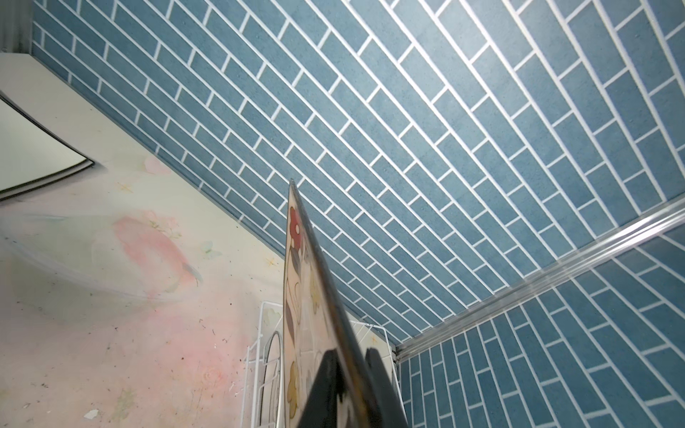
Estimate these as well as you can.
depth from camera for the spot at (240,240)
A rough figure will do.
612 millimeters
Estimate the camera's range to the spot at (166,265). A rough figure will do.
458 millimeters
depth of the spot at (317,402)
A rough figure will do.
64 millimeters
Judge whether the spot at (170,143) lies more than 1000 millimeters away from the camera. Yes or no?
no
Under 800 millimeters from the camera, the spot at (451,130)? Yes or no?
yes
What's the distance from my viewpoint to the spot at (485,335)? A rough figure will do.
653 millimeters
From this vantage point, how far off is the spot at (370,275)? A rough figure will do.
693 millimeters
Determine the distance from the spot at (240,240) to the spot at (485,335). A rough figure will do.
688 millimeters
